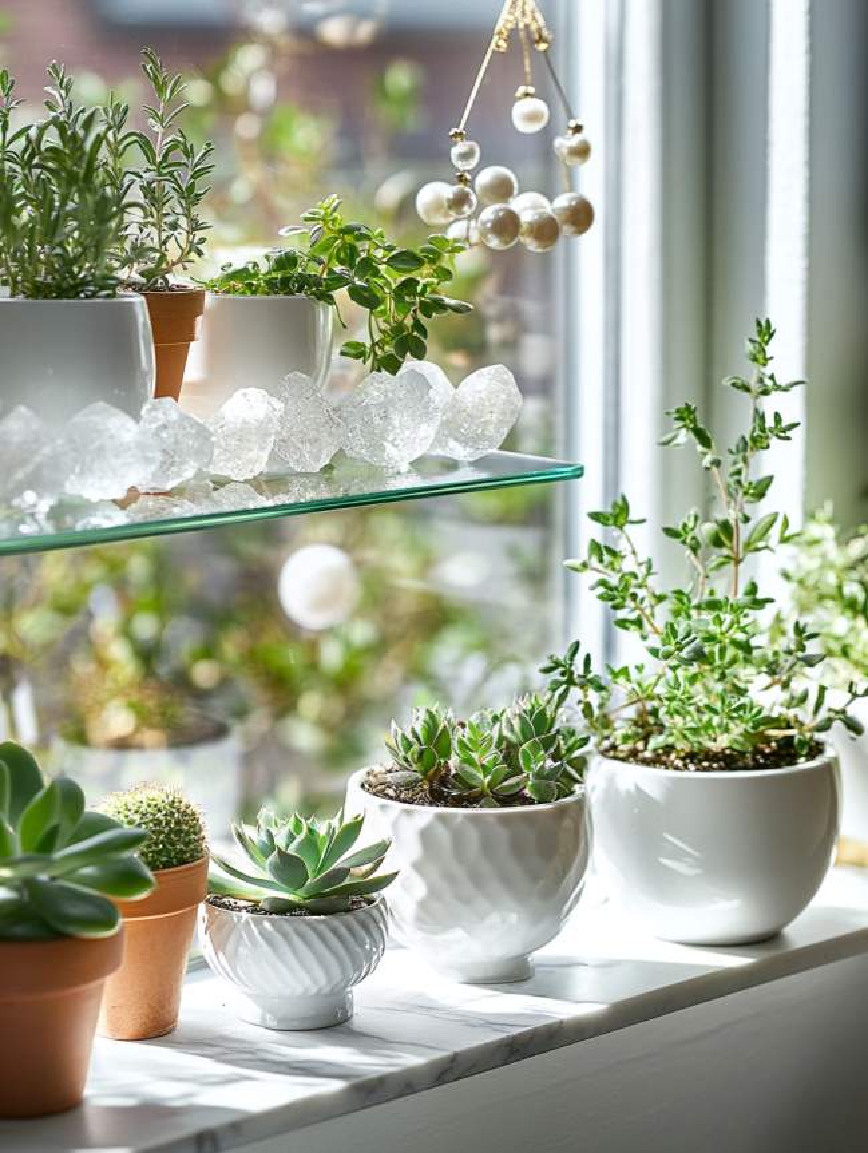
The white planter with thyme at column 709, row 706 less wide than 96 millimetres?
Answer:
No
I'm about to grab the clear quartz crystal at column 391, row 419. How wide is it (millimeters)? A rough figure will do. Don't use digits.
Answer:
Forty-eight millimetres
What's your best estimate of how long the white planter with thyme at column 709, row 706 is (millimeters)? A rough figure will do. Don't use digits.
Answer:
Three hundred five millimetres
Which item takes up more length in the real world, the terracotta pot at column 154, row 955 or the white ceramic pot at column 714, row 846?
Answer:
The white ceramic pot
